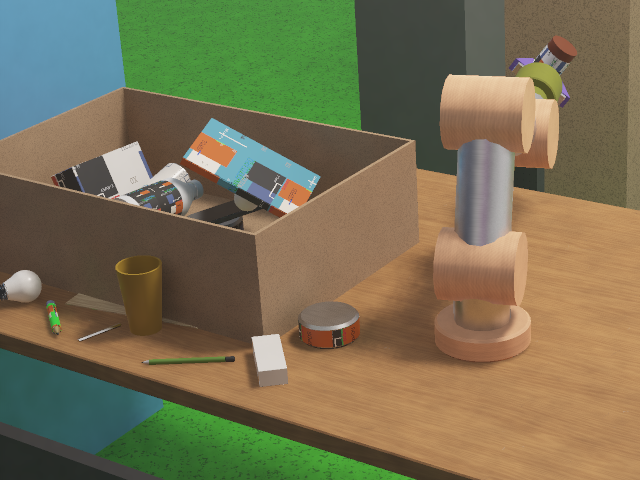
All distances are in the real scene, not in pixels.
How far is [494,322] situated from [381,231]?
1.066ft

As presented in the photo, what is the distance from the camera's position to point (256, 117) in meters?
2.553

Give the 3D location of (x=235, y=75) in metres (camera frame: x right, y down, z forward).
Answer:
(-0.297, -0.578, 5.504)

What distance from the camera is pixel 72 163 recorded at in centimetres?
264.3

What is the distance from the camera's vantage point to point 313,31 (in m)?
5.941

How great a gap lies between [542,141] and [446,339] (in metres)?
0.328

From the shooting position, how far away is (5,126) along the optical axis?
285.1cm

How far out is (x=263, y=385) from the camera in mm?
2063

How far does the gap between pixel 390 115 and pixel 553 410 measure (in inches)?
66.19

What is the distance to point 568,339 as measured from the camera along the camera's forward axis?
83.92 inches

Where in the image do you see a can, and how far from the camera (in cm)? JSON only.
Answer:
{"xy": [329, 325], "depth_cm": 213.7}

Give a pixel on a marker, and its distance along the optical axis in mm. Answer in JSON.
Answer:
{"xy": [53, 317], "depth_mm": 2261}

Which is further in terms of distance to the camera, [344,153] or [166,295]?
[344,153]

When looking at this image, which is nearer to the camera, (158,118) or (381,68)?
(158,118)

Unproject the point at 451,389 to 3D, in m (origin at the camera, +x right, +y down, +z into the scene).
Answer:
(0.170, 0.193, 2.027)

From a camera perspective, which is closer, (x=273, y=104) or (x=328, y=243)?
(x=328, y=243)

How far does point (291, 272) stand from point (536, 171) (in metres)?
1.617

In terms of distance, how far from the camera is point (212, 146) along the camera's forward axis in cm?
239.1

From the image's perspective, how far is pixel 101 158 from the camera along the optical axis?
8.246 feet
